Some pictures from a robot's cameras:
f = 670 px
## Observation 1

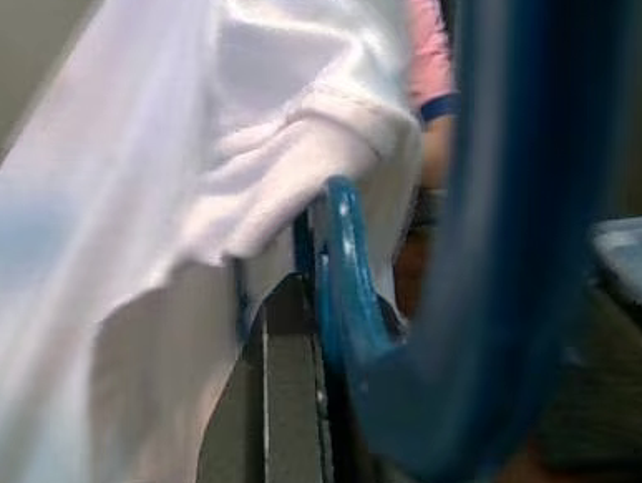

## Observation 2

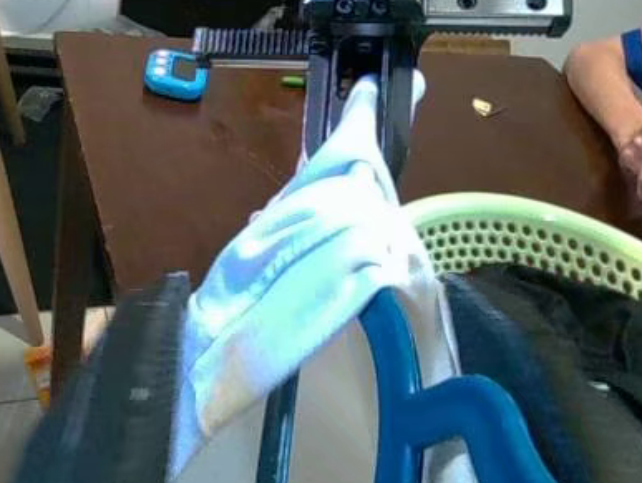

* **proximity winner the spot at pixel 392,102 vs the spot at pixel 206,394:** the spot at pixel 206,394
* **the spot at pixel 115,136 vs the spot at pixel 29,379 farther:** the spot at pixel 29,379
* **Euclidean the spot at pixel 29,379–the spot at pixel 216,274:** 110.9 centimetres
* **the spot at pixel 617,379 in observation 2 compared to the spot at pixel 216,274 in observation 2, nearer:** the spot at pixel 216,274 in observation 2
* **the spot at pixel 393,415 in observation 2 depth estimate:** 9.0 centimetres
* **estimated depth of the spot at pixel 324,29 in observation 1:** 13.2 centimetres
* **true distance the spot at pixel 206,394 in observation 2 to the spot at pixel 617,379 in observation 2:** 43.2 centimetres
